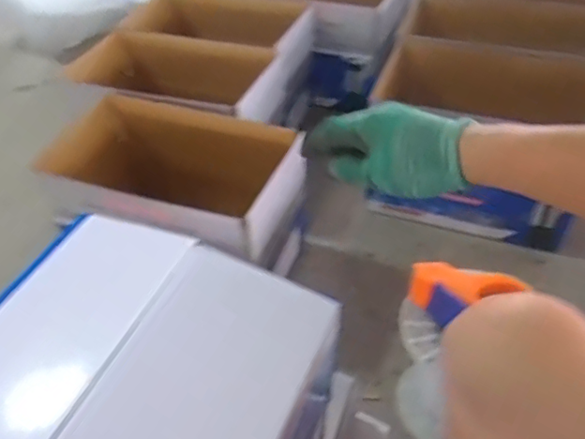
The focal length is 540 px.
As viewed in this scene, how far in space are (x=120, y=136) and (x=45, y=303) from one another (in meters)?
0.725

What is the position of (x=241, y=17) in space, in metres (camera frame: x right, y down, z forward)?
(-0.124, -0.491, 1.318)

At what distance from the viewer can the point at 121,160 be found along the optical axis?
43.54 inches

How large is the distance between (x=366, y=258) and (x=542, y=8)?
2.288 ft

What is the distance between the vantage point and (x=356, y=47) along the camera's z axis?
4.195ft

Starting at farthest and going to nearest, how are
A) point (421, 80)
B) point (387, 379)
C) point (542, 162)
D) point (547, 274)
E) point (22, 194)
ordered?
point (22, 194)
point (421, 80)
point (547, 274)
point (387, 379)
point (542, 162)

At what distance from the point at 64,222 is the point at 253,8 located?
681mm

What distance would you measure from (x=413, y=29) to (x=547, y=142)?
106.0 cm

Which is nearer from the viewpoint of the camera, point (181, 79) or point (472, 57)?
point (472, 57)

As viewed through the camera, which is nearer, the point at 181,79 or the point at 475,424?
the point at 475,424

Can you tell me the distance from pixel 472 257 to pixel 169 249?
2.706 ft

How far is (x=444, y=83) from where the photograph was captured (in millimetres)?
1169

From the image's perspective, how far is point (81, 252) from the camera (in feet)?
1.372

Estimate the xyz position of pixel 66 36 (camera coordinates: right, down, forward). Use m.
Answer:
(-0.687, -0.556, 1.646)

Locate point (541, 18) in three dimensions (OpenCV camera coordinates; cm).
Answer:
(56.4, -45.6, 123.0)

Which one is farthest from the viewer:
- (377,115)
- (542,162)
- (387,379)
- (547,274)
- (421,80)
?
(421,80)

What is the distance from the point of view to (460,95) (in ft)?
3.839

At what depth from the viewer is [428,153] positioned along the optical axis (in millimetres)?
420

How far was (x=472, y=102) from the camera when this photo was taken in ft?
3.854

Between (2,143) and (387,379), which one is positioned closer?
(387,379)

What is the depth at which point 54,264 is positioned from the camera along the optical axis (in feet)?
1.357

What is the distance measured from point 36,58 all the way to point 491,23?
1.311 metres

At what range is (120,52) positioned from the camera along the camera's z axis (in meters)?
1.236
